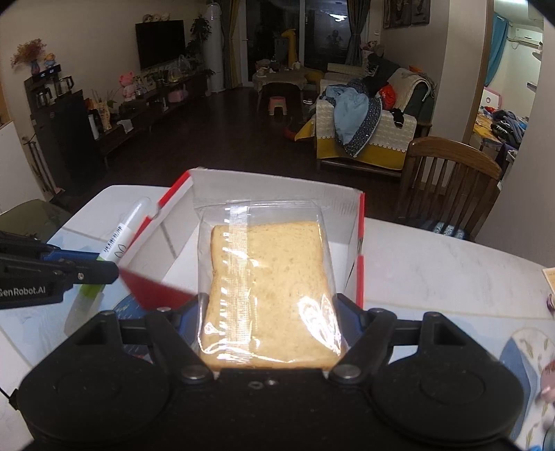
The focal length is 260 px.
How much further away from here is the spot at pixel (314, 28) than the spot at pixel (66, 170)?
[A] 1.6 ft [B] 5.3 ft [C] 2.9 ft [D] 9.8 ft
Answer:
[B] 5.3 ft
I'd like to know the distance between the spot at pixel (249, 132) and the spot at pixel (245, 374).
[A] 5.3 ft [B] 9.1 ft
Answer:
[B] 9.1 ft
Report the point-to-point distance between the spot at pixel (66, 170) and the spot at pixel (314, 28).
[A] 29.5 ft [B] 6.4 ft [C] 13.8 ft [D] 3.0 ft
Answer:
[C] 13.8 ft
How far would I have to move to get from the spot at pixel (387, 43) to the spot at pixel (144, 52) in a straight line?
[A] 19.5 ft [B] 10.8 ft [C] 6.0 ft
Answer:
[B] 10.8 ft
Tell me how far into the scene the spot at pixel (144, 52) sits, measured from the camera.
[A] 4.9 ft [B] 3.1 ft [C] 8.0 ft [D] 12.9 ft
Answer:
[C] 8.0 ft
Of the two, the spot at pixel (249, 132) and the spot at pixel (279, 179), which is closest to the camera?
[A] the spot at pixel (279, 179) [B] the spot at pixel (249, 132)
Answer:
[A] the spot at pixel (279, 179)
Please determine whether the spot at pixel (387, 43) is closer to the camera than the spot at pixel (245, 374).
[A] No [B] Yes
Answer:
[A] No
